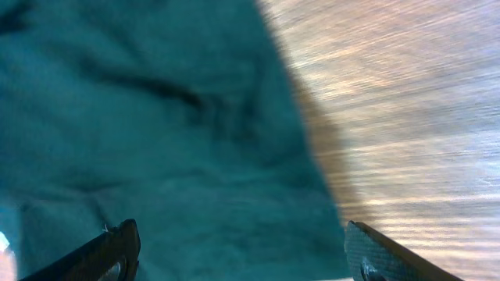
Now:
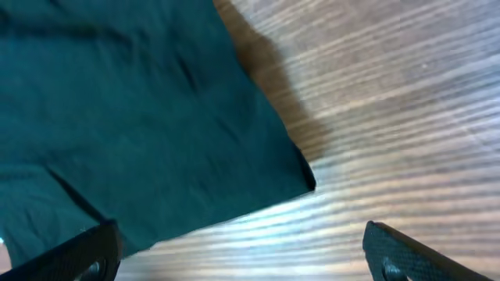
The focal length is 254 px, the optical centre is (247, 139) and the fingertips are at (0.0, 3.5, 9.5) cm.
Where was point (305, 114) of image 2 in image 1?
[358, 198]
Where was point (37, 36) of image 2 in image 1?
[115, 83]
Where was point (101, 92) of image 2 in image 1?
[164, 140]
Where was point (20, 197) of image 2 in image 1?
[53, 215]
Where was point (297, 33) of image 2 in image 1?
[365, 130]
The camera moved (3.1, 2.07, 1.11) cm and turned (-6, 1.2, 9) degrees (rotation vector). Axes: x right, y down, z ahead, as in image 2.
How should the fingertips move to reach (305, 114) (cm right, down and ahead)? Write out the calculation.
Match in image 1: (358, 198)
Lens distortion: small
With the camera's turn undone = (358, 198) rotated by (6, -1.2, -9) degrees = (356, 153)
Shift in x = 356 − 305 = 51 px
Pixels from centre = 356 − 247 = 109 px
Depth = (focal length × move right − pixels from centre × move ahead) ÷ shift = (254 × 3.1 − 109 × 1.11) ÷ 51 = (787.4 − 120.99) ÷ 51 = 666.41 ÷ 51 = 13.1 cm
Right of the camera = (x − centre x) × depth ÷ focal length = (305 − 247) × 13.1 ÷ 254 = 3.0 cm
Down from the camera = (y − centre y) × depth ÷ focal length = (114 − 139) × 13.1 ÷ 254 = -1.3 cm
Offset = (right, down, depth) − fingertips = (3.0, -1.3, 13.1) − (0.0, 3.5, 9.5) = (3.0, -4.8, 3.6) cm
Between the fingers? no
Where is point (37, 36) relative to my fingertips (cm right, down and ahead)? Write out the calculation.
Match in image 1: (115, 83)
Lens distortion: small
With the camera's turn undone = (115, 83) rotated by (6, -1.2, -9) degrees = (95, 77)
Shift in x = 95 − 37 = 58 px
Pixels from centre = 95 − 247 = -152 px
Depth = (focal length × move right − pixels from centre × move ahead) ÷ shift = (254 × 3.1 − (-152) × 1.11) ÷ 58 = (787.4 − (-168.72)) ÷ 58 = 956.12 ÷ 58 = 16.5 cm
Right of the camera ≈ -13.8 cm
Down from the camera ≈ -6.8 cm
Offset = (right, down, depth) − fingertips = (-13.8, -6.8, 16.5) − (0.0, 3.5, 9.5) = (-13.8, -10.3, 7.0) cm
Between the fingers? no
